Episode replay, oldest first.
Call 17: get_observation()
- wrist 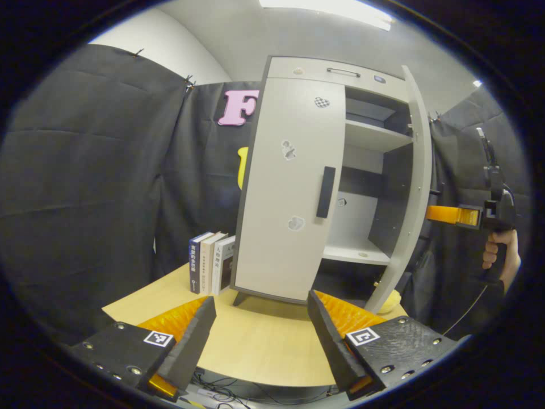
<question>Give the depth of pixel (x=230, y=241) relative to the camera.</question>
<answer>~75.6 cm</answer>
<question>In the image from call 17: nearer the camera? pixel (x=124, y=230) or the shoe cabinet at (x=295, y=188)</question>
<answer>the shoe cabinet at (x=295, y=188)</answer>
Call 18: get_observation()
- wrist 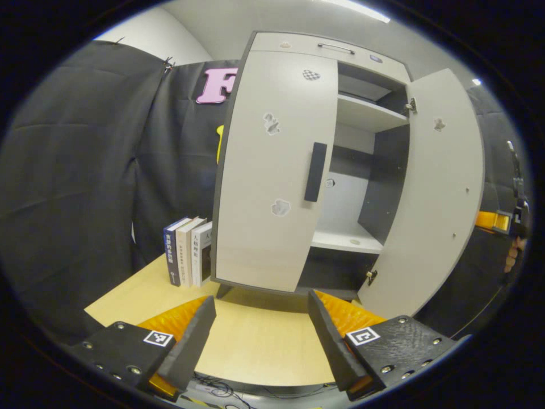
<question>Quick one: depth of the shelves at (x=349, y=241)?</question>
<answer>~57.7 cm</answer>
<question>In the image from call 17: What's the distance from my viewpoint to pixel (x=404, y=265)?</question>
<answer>~43.1 cm</answer>
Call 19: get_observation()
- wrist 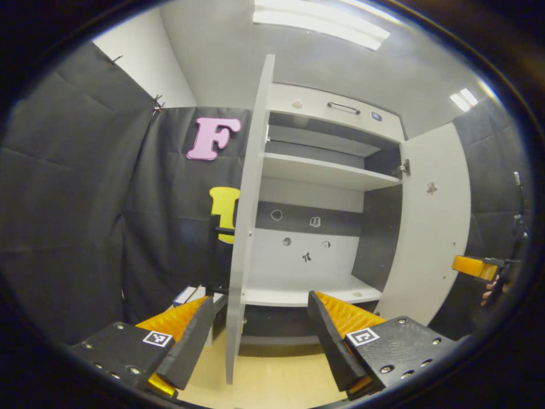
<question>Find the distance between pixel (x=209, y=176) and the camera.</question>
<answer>~83.3 cm</answer>
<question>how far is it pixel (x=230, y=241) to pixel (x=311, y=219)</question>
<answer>~40.0 cm</answer>
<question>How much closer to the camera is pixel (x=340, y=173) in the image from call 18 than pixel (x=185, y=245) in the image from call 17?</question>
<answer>40.8 cm</answer>
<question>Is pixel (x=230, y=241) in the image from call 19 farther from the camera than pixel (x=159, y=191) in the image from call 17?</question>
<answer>nope</answer>
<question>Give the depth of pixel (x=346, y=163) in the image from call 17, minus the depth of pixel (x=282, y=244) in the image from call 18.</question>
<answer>26.6 cm</answer>
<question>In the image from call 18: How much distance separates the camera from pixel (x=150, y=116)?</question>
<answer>~87.2 cm</answer>
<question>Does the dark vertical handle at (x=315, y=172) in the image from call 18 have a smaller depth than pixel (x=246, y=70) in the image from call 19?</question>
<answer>yep</answer>
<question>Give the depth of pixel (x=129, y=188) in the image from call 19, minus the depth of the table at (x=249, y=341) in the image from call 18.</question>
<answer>30.7 cm</answer>
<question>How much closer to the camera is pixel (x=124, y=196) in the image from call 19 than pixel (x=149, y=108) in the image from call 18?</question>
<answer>12.4 cm</answer>
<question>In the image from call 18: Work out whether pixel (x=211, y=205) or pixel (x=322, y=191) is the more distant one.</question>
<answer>pixel (x=211, y=205)</answer>
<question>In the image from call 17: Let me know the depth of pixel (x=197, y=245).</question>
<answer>~67.7 cm</answer>
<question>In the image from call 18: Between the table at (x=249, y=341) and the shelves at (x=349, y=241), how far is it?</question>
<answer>~51.9 cm</answer>
